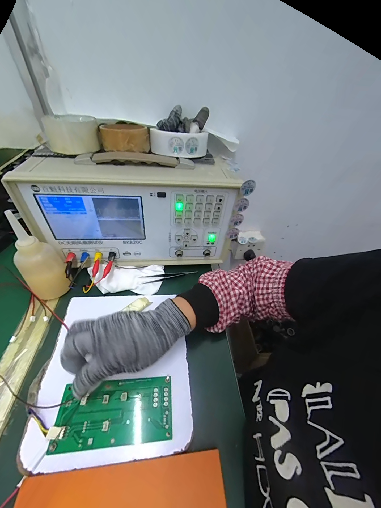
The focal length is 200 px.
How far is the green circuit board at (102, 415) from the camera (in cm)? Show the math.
Endpoints: (53, 424), (171, 412)
Real size ≈ 14.6 cm
Size in pixels = √((171 − 53)² + (424 − 412)²) = 119 px
Distance from the camera = focal length × real size ÷ size in pixels = 200 × 14.6 ÷ 119 = 24.5 cm
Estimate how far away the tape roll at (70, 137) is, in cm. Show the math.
Endpoints: (44, 133), (97, 133)
Real size ≈ 9.2 cm
Size in pixels = 97 − 44 = 53 px
Distance from the camera = focal length × real size ÷ size in pixels = 200 × 9.2 ÷ 53 = 34.7 cm
